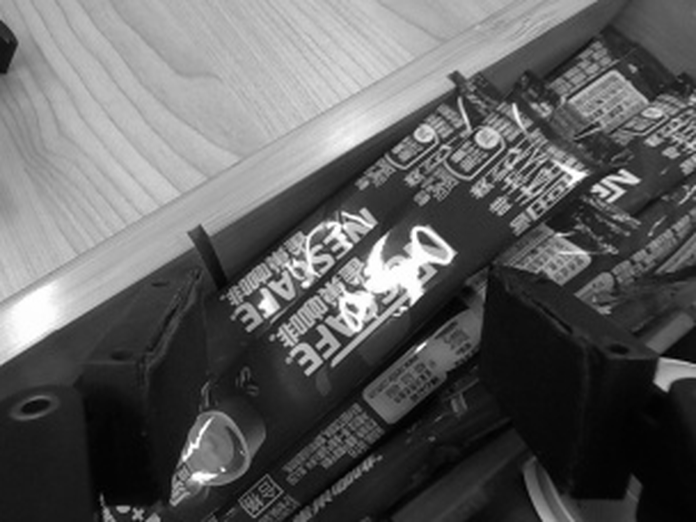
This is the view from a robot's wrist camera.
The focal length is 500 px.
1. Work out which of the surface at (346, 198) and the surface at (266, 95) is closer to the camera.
Checking the surface at (346, 198) against the surface at (266, 95), the one with less depth is the surface at (346, 198).
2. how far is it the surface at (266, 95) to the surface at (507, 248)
Measured in 3D, the distance from the surface at (266, 95) to the surface at (507, 248) is 13.5 cm.
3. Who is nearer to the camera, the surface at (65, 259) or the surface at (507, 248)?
In this photo, of the surface at (65, 259) and the surface at (507, 248), the one closer to the camera is the surface at (507, 248).
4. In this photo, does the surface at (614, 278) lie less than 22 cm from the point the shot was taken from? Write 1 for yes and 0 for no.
1
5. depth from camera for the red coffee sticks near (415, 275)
The picture puts the red coffee sticks near (415, 275) at a depth of 10.2 cm.
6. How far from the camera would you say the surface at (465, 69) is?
The estimated depth of the surface at (465, 69) from the camera is 11.9 cm.
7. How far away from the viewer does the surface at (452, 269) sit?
In camera coordinates, the surface at (452, 269) has a depth of 10.2 cm.
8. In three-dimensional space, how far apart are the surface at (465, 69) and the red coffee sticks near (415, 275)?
The distance separating the surface at (465, 69) and the red coffee sticks near (415, 275) is roughly 5.2 cm.
